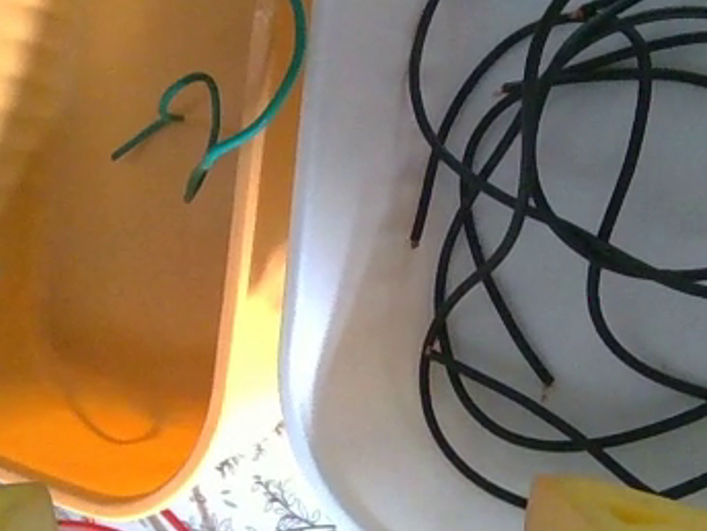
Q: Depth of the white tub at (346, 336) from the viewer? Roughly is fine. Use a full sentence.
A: The camera sees the white tub at (346, 336) at a depth of 23 cm.
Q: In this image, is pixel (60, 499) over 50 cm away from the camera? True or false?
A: False
